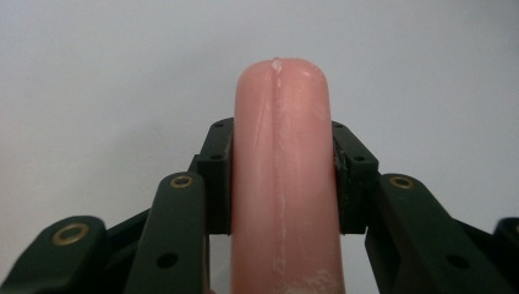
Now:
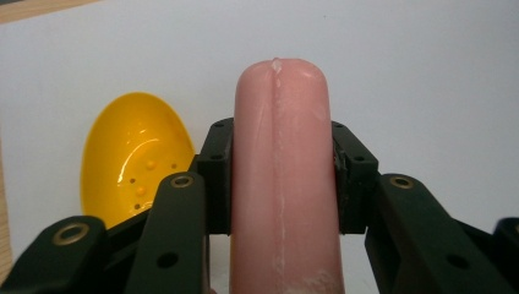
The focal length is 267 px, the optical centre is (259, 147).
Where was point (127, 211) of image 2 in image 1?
out of view
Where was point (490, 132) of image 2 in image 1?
[392, 68]
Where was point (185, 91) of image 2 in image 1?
out of view
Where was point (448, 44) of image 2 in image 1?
out of view
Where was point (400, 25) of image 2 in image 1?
out of view
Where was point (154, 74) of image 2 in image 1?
out of view
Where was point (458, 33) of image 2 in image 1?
out of view
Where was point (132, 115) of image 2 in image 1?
out of view
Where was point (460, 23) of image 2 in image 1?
out of view
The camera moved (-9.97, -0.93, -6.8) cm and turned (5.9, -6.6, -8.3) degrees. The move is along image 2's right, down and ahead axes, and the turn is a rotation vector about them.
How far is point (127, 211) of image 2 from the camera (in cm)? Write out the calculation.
Same point in image 1: out of view, so can't triangulate
Estimated depth ≈ 18.7 cm
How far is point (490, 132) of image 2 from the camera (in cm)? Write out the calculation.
Same point in image 1: (392, 68)
Lens distortion: small
With the camera's turn undone = (392, 68) rotated by (-5.9, 6.6, 8.3) degrees = (438, 116)
Parallax in x = 438 − 490 = -52 px
Pixels from centre = 438 − 259 = 179 px
Depth = (focal length × move right − pixels from centre × move ahead) / parallax = (267 × (-9.97) − 179 × (-6.8)) / (-52) = (-2661.99 − (-1217.2)) / (-52) = -1444.79 / (-52) = 27.8 cm
